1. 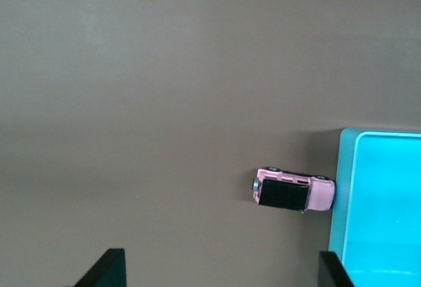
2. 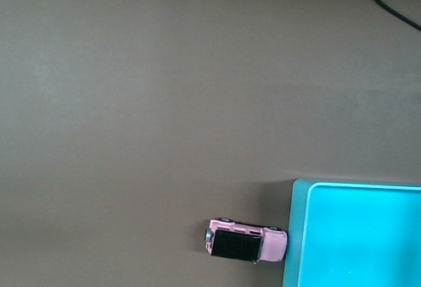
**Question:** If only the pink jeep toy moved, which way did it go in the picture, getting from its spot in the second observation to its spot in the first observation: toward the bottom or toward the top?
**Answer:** toward the top

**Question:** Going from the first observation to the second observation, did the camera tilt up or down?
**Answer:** up

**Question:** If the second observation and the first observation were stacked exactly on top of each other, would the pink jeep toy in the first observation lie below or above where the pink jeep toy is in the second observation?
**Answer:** above

